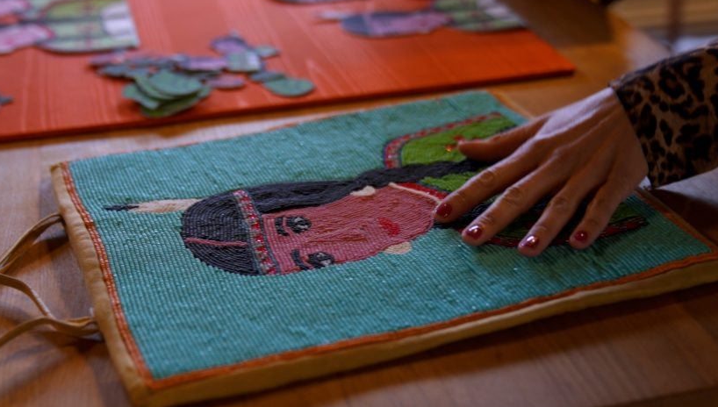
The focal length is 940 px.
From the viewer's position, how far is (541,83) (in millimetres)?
1220

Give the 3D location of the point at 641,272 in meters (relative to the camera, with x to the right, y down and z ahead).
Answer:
(0.23, 0.06, 0.77)

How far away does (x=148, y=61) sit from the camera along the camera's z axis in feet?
4.18

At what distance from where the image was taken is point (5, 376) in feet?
2.31

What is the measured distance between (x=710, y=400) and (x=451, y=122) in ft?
1.60

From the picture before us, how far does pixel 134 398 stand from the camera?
655 millimetres

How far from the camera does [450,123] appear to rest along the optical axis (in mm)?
1070

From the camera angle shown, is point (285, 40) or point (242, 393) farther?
point (285, 40)

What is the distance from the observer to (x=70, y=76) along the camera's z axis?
1256 mm

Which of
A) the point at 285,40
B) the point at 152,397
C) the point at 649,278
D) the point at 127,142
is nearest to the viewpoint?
the point at 152,397

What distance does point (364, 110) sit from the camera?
3.64 ft

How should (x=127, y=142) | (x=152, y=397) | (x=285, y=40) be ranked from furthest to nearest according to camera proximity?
(x=285, y=40) > (x=127, y=142) > (x=152, y=397)

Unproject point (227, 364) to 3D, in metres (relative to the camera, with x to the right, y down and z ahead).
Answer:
(-0.09, 0.12, 0.68)

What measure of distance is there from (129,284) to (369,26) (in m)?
0.73

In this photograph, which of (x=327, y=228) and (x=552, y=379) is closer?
(x=552, y=379)

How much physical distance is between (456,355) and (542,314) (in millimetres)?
80

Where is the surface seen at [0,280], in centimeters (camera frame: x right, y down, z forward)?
(-29, 6, 78)

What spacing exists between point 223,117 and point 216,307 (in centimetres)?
44

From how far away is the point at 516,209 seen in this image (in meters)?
0.84

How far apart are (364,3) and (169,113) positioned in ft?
1.57

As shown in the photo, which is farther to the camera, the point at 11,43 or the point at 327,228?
the point at 11,43

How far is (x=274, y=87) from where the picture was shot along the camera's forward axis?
1.20 m

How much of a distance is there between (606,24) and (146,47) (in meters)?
0.68
